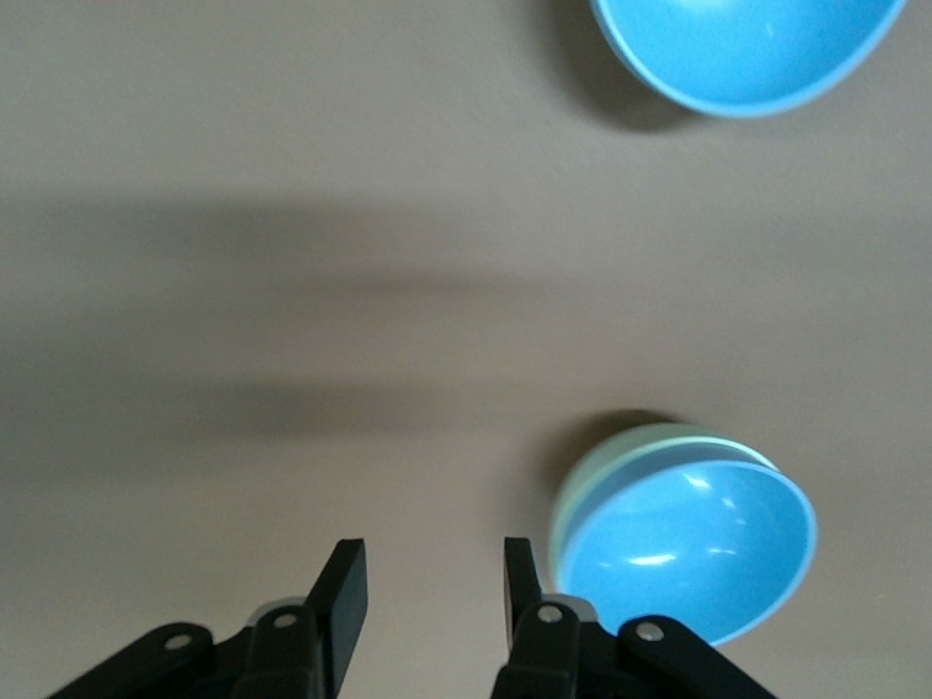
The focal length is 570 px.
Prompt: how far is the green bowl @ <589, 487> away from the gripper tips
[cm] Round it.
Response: Around 15 cm to the green bowl @ <589, 487>.

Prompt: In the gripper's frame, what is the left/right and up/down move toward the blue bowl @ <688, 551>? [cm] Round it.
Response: It's 14 cm to the right and 7 cm down.

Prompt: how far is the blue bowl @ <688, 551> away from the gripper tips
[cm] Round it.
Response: Around 23 cm to the blue bowl @ <688, 551>.

